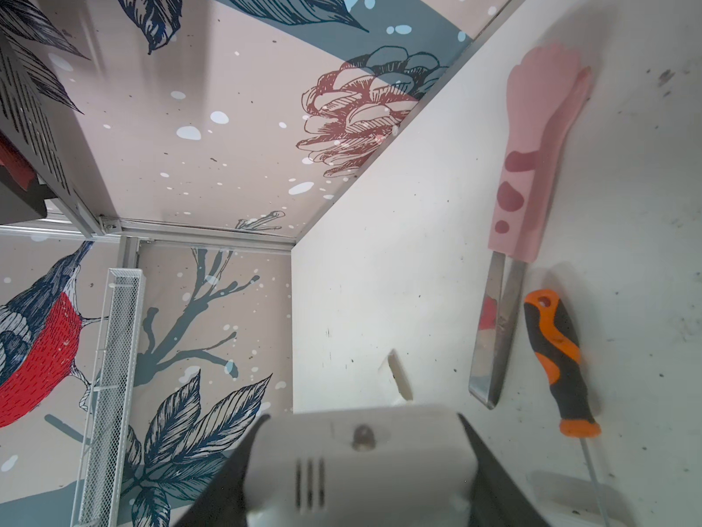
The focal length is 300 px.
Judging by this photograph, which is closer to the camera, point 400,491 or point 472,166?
point 400,491

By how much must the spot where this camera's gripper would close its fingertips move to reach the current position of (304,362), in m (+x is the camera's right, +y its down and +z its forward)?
(-0.101, 0.150, 0.548)

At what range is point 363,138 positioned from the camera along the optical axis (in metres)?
0.443

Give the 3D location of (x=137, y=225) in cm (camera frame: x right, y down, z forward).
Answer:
(-47.4, -7.8, 67.6)

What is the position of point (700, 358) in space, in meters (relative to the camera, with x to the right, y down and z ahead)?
(0.167, 0.043, 0.135)

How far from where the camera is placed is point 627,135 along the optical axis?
16.3 cm

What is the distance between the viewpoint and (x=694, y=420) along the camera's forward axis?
136 millimetres

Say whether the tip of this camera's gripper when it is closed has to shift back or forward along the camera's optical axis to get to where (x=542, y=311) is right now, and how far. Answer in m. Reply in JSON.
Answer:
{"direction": "forward", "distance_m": 0.086}

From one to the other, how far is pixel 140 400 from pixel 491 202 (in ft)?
2.481

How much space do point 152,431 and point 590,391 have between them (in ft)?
2.532

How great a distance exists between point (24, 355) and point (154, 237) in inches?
11.61

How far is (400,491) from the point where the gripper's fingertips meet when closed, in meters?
0.031

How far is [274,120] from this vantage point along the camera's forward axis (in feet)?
1.358

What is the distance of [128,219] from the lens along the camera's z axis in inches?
26.55

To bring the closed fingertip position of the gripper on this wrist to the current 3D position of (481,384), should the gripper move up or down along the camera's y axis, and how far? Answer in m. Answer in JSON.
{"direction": "down", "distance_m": 0.039}

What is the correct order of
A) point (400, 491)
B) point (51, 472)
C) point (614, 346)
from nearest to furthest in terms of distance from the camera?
point (400, 491)
point (614, 346)
point (51, 472)

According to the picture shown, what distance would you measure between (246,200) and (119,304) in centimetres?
31.8

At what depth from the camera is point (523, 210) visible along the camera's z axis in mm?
190

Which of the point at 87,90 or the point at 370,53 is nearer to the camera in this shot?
the point at 370,53

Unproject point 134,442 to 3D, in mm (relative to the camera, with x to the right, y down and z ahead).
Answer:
(-438, 341, 624)

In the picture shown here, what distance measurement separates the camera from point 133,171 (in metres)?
0.513

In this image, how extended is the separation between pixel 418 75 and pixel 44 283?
2.561ft

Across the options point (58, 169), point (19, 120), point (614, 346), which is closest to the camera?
point (614, 346)

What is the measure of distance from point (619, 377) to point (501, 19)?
27.5 cm

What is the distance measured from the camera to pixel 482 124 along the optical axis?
25.4 cm

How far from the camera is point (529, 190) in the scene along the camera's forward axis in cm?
18.7
